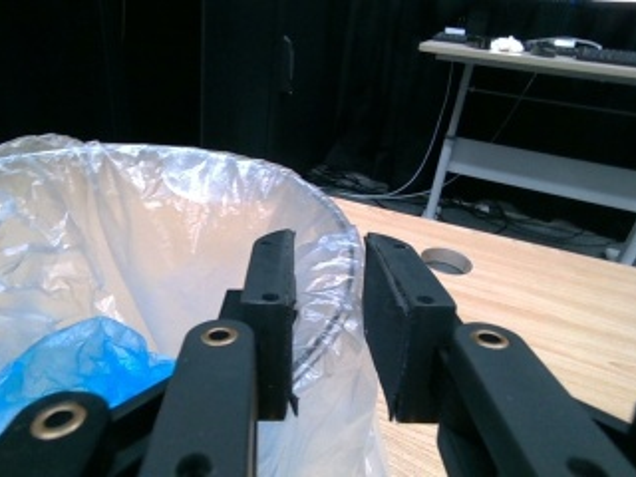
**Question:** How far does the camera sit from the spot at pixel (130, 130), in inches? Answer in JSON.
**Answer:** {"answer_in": 60.4}

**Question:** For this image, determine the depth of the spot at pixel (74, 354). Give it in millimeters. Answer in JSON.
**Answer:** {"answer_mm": 163}

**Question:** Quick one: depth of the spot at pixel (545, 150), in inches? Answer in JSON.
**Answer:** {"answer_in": 72.2}

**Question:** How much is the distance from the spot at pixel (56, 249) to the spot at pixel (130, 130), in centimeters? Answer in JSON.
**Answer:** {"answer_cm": 152.2}

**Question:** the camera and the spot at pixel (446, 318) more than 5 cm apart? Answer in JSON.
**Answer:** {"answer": true}

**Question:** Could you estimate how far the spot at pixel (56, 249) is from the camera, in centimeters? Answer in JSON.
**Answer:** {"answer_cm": 18.1}

